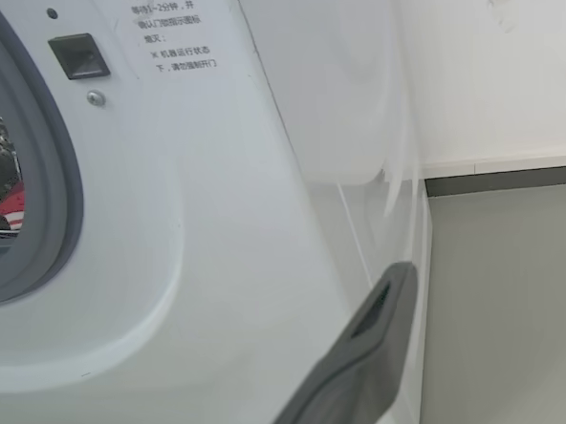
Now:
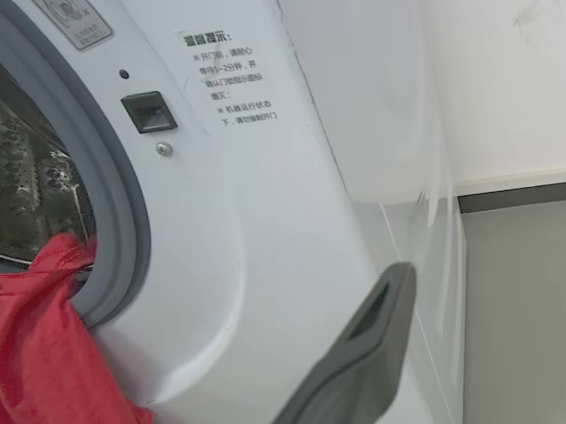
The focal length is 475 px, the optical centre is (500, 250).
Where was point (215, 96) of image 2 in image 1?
[149, 39]
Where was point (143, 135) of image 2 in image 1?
[73, 81]
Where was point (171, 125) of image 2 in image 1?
[103, 72]
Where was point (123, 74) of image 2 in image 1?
[51, 13]
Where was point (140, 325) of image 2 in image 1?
[73, 292]
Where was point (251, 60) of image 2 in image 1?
[188, 0]
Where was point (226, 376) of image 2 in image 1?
[166, 349]
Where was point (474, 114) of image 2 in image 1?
[444, 95]
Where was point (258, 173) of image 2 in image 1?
[197, 126]
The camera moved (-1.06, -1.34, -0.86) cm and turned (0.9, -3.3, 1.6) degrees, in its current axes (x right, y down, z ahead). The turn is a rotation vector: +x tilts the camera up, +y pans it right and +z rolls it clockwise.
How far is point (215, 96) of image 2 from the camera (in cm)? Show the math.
In image 1: (149, 39)
Lens distortion: too large to triangulate
Depth ~ 24.0 cm
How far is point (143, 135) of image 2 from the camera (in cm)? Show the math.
In image 1: (73, 81)
Lens distortion: too large to triangulate
Depth ~ 27.2 cm
